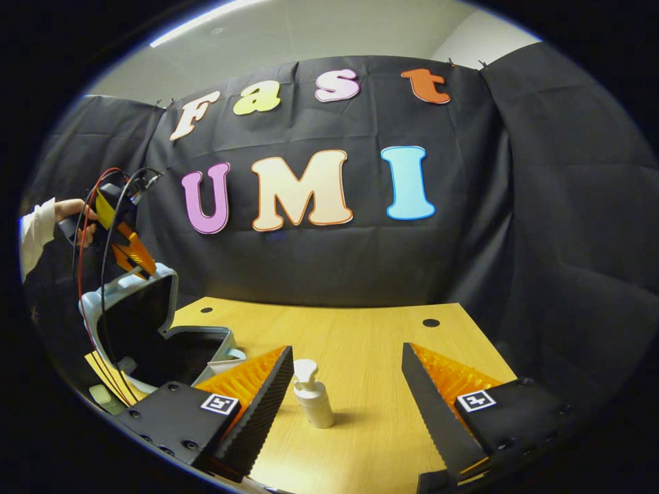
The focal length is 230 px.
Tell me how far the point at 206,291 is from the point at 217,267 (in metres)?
0.19

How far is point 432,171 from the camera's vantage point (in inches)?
26.59

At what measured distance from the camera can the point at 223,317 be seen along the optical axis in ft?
2.45

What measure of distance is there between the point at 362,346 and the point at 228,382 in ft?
1.68

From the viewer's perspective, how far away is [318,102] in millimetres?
776

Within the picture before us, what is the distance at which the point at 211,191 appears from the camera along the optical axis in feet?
2.66

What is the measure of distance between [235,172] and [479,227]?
0.97m

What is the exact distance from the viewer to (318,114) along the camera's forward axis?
2.552 feet

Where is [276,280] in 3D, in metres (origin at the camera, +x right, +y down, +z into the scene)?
(-0.208, 0.145, 0.829)

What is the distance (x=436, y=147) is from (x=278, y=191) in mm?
623

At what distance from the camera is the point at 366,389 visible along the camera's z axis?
0.36 m

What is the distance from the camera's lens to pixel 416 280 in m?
0.72

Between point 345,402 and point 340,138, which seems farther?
point 340,138

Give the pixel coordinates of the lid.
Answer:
(139,312)

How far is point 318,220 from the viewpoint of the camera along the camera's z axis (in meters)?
0.77

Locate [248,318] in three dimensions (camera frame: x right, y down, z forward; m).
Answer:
(-0.307, 0.296, 0.746)

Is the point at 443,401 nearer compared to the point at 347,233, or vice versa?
the point at 443,401

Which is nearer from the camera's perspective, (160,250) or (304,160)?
(304,160)
